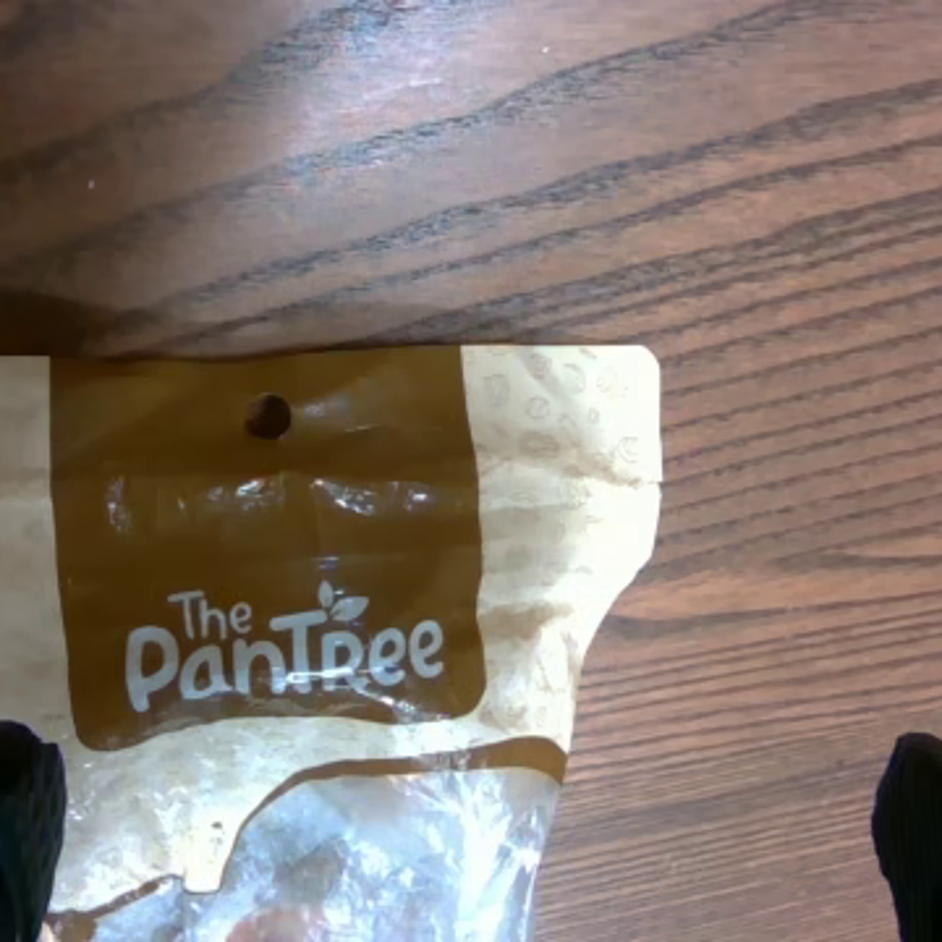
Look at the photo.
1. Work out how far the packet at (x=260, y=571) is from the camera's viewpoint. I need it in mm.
138 mm
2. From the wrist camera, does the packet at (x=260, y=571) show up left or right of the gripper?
left
